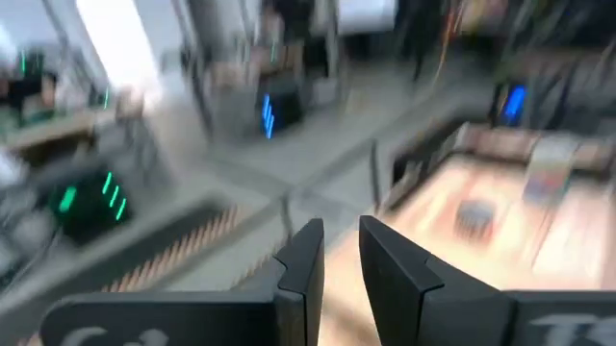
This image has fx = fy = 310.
The real-world distance between the surface at 523,152 and the surface at 113,183 is approximately 2.70 metres.
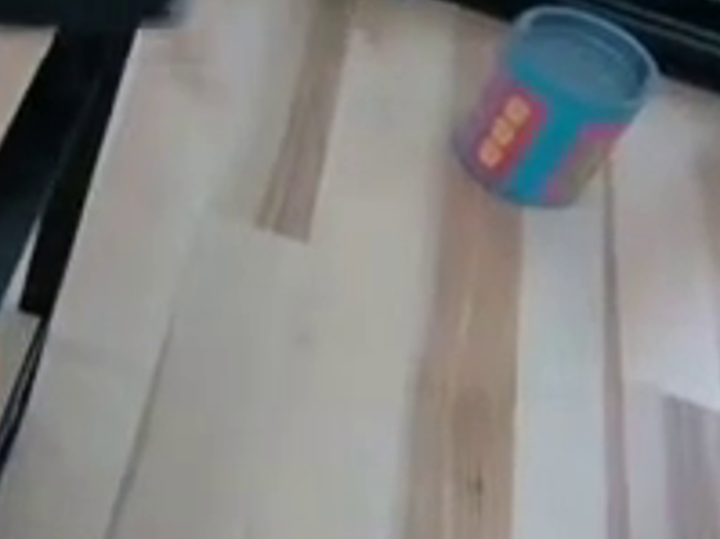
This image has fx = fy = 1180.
The real-world distance between the surface at 660,110 and the surface at 113,443 is approximately 0.38 metres.
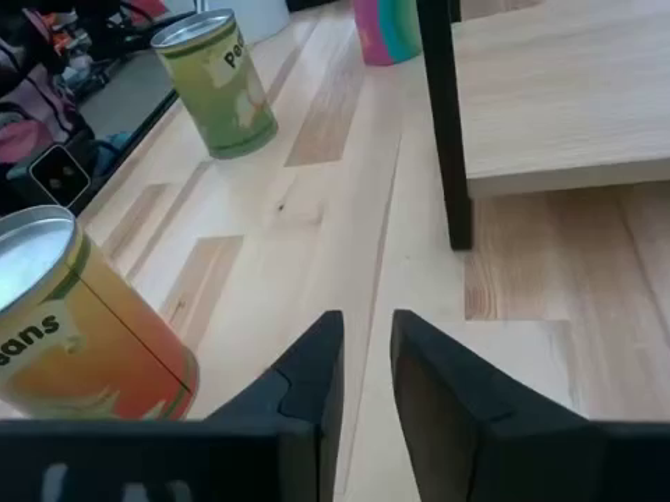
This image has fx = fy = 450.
The real-world distance between the surface at 307,363 and the surface at 418,176 is approximately 0.24 metres.
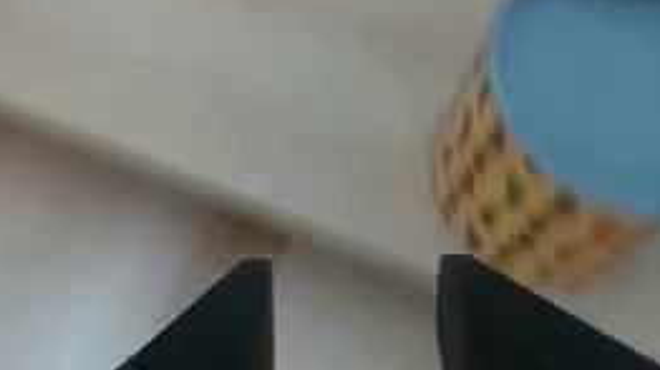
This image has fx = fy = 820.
The real-world distance between the surface at 474,36 and the surface at 560,31 is approximately 0.06 metres.
